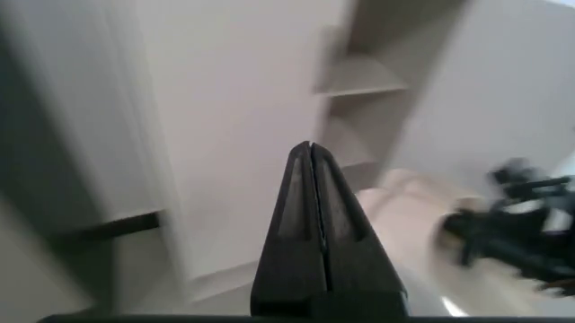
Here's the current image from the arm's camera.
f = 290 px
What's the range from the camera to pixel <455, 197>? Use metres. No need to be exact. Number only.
0.43
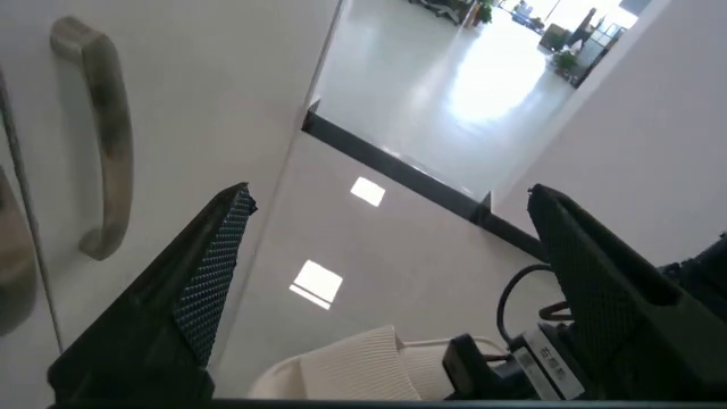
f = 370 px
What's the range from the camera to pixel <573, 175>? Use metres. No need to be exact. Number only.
1.37
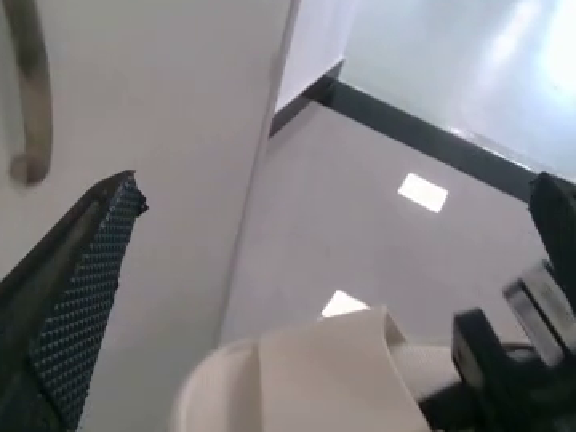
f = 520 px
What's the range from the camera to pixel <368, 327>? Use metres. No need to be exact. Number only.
0.30
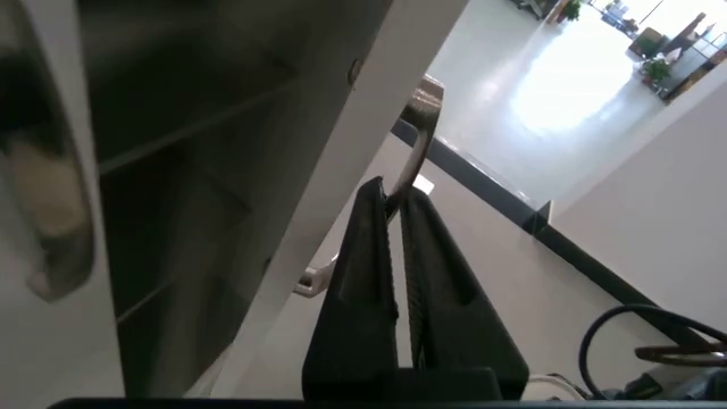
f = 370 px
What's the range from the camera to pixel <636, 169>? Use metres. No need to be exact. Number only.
1.24
